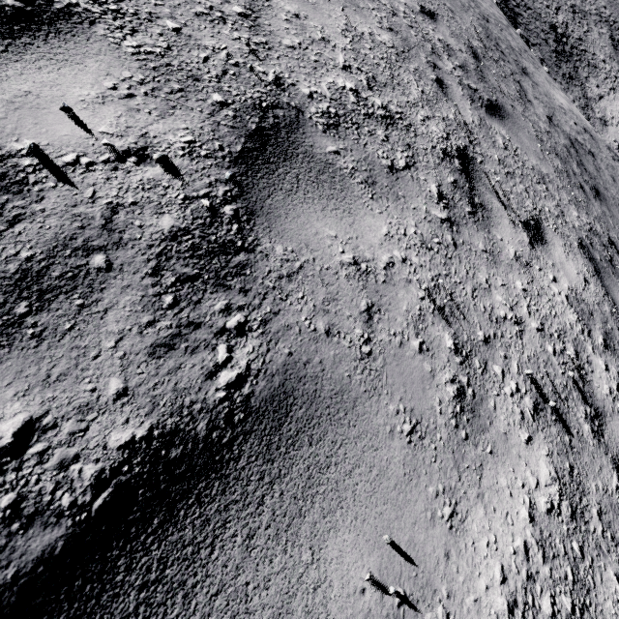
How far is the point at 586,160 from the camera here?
777 cm

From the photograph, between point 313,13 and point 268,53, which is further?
point 313,13

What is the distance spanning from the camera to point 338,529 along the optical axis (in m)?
1.08

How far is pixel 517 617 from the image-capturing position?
1269mm

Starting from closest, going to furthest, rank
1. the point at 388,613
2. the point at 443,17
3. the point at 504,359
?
the point at 388,613
the point at 504,359
the point at 443,17

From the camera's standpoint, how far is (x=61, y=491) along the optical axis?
2.60 feet

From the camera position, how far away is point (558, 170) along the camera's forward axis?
201 inches

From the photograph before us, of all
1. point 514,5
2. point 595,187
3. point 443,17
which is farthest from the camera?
point 514,5

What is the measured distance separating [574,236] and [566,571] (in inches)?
146

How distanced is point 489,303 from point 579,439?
1.01 metres

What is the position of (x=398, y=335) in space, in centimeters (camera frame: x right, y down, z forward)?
(46, 13, 161)

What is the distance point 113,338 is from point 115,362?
8 cm

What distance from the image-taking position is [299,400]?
1189 mm

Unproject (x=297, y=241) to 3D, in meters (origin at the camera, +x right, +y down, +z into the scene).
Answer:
(-0.06, -0.33, 1.51)

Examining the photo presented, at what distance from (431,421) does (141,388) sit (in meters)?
1.26

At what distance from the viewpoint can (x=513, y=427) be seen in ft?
5.76

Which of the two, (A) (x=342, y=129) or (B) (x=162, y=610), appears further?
(A) (x=342, y=129)

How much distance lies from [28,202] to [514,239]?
339 cm

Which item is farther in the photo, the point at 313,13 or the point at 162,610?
the point at 313,13

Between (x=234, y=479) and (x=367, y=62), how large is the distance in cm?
337

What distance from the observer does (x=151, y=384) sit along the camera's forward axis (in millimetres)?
977

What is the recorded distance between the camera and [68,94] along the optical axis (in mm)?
1235

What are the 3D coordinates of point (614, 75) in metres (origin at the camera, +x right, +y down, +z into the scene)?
(46.43, -35.54, 47.09)
